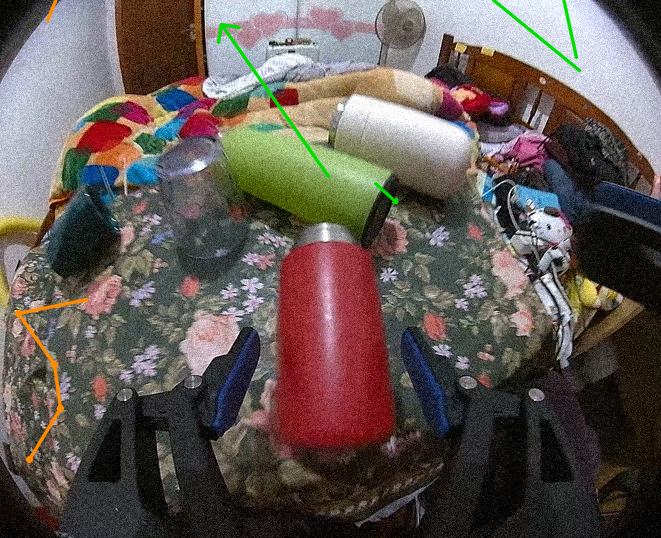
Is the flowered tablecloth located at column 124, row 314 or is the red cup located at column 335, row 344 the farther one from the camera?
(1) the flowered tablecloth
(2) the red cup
(1) the flowered tablecloth
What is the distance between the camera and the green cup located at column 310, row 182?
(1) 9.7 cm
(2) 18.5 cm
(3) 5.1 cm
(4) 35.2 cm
(2) 18.5 cm
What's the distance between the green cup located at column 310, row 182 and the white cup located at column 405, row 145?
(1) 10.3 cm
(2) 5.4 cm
(1) 10.3 cm
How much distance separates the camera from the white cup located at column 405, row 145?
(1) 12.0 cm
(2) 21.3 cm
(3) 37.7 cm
(2) 21.3 cm
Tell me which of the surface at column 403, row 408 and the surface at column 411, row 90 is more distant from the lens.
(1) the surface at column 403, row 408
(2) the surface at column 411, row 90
(2) the surface at column 411, row 90
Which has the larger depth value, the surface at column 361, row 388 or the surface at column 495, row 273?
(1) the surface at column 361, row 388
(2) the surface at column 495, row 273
(2) the surface at column 495, row 273
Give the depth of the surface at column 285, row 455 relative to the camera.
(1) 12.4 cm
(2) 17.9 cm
(1) 12.4 cm
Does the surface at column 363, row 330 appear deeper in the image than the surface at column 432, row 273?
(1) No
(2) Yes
(1) No
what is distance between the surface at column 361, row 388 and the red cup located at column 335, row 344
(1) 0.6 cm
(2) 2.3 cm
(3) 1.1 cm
(2) 2.3 cm
